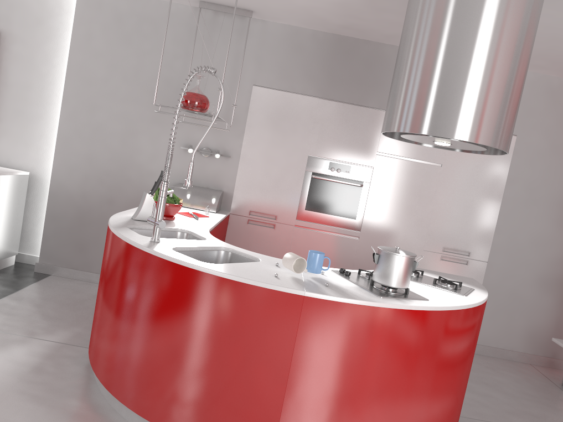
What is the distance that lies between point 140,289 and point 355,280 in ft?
3.47

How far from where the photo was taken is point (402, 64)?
96.5 inches

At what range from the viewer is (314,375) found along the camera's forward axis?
6.96 feet

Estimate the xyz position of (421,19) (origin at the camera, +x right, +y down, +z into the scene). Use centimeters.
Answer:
(67, -92, 236)

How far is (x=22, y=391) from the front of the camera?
2.52 meters

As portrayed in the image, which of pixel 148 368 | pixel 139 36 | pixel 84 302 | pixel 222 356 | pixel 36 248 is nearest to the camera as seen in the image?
pixel 222 356

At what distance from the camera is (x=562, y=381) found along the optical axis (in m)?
4.14

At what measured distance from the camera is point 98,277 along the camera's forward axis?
4.51 meters

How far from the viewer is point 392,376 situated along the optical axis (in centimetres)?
221

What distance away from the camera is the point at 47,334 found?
10.7 ft

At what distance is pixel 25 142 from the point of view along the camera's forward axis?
462 cm

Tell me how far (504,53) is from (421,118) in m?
0.46

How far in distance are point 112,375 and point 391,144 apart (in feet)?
9.91

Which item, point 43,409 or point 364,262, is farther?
point 364,262

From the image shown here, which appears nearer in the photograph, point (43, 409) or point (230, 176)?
point (43, 409)

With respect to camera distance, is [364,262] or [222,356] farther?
[364,262]

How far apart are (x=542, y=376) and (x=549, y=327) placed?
1.66 ft

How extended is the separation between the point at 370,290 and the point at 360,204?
220 centimetres

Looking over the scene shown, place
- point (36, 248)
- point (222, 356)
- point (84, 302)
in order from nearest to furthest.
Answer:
1. point (222, 356)
2. point (84, 302)
3. point (36, 248)

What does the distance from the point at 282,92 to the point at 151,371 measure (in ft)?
9.23

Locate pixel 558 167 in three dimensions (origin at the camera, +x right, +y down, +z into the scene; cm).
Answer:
(249, -39, 441)

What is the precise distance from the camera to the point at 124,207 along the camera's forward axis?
14.7 feet

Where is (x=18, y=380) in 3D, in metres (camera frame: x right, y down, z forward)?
(-1.40, 0.90, 2.62)
